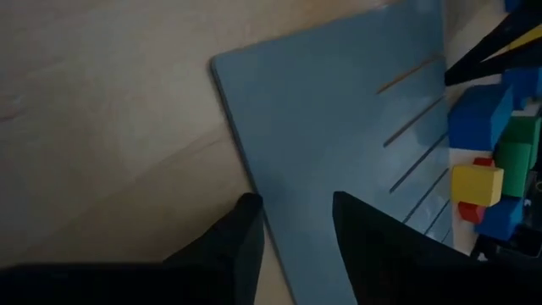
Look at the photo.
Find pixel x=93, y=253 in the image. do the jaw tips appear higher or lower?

higher

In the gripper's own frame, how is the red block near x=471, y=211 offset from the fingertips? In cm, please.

right 18.3 centimetres / down 8.6 centimetres / forward 13.4 centimetres

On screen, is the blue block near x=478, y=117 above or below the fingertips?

above

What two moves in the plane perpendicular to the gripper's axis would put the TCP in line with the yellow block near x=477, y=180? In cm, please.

right 16.8 centimetres / down 4.7 centimetres

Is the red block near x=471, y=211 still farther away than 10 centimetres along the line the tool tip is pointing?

yes

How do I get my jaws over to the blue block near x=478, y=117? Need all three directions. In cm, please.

right 14.8 centimetres / up 1.1 centimetres / forward 11.0 centimetres

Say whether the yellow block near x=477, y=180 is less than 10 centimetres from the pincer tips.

no

